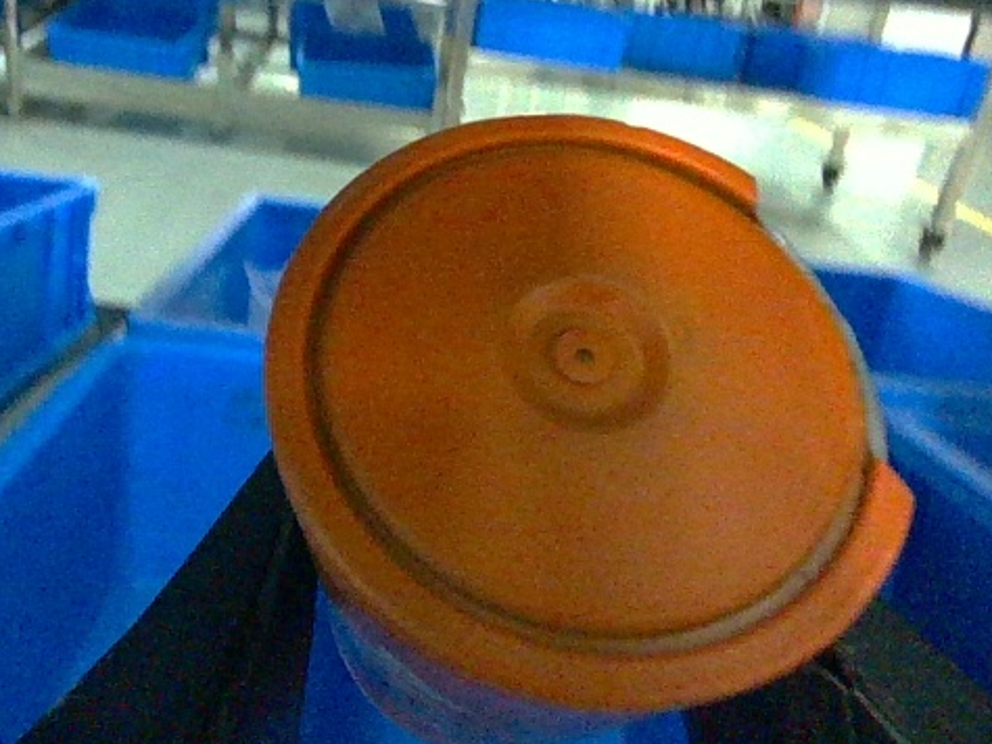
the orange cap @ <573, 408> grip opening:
1.7 inches
